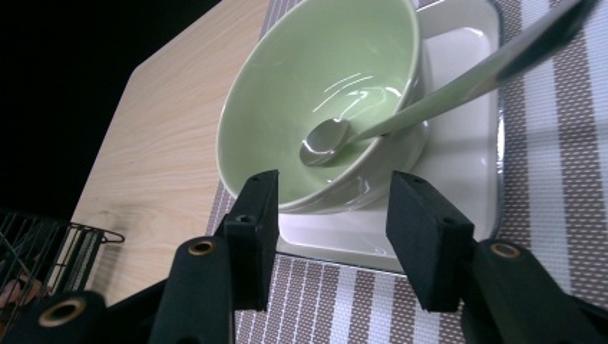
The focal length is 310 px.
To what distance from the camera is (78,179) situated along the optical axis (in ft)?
3.479

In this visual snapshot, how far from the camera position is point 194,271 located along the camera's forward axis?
0.061 metres

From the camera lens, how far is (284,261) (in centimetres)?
21.0

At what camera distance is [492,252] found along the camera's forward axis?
2.56 inches

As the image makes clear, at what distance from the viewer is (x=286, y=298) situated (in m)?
0.198

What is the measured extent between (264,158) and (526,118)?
0.452ft

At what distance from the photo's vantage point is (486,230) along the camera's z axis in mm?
136

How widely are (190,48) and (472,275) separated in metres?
0.542

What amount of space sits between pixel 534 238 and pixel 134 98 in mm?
692

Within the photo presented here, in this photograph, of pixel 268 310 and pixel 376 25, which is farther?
pixel 268 310

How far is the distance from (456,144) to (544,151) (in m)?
0.036

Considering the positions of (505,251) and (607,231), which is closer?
(505,251)

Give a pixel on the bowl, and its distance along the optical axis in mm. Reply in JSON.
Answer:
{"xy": [323, 86], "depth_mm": 204}

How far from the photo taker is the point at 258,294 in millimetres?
77

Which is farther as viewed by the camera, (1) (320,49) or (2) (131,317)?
(1) (320,49)

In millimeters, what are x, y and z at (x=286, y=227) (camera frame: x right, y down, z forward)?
(-12, 38, 217)

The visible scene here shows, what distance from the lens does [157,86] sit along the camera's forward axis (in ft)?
1.803

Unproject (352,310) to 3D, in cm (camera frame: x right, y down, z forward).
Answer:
(2.6, 7.4, 16.6)
